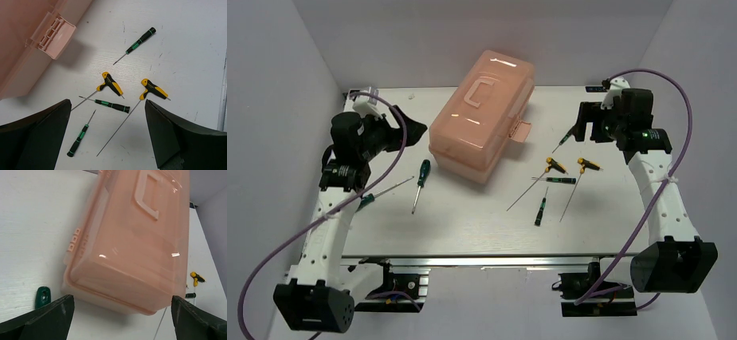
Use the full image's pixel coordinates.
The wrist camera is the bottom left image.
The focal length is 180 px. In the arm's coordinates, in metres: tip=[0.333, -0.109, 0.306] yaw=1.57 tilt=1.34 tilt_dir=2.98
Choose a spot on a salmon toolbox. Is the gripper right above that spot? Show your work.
Salmon toolbox: pixel (131, 246)
Going straight down, the gripper lands at: (51, 332)
Gap right in the picture ≈ 0.069 m
Gap up in the picture ≈ 0.127 m
Picture right, in the arm's axes = (cos(yaw), sin(yaw)) = (cos(1.57), sin(1.57)) = (0.001, 1.000)
Picture up, in the arm's axes = (-sin(yaw), cos(yaw)) = (-1.000, 0.001)
Move = gap right × picture right + gap up × picture up = 0.069 × (0.001, 1.000) + 0.127 × (-1.000, 0.001) = (-0.127, 0.069) m
Goal = tip + move = (0.333, -0.109) + (-0.127, 0.069) = (0.206, -0.040) m
Length of the move = √((-0.127)² + 0.069²) = 0.145 m
Lined up (within 0.02 m)? 0.145 ≥ 0.02, so no
